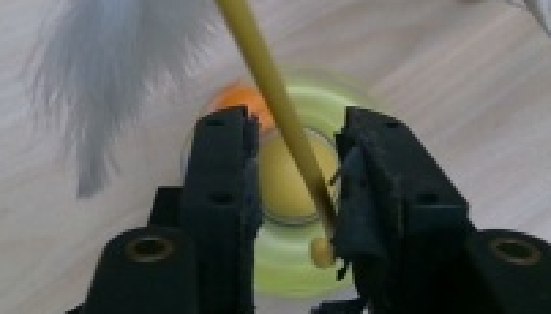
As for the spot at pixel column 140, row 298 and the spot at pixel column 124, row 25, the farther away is the spot at pixel column 124, row 25.
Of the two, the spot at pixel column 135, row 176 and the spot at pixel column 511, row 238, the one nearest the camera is the spot at pixel column 511, row 238.
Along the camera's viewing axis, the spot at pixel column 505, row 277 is 7.0 centimetres out.
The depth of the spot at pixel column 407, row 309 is 8.2 centimetres.
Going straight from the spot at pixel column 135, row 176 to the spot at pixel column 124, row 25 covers 7.0 centimetres.
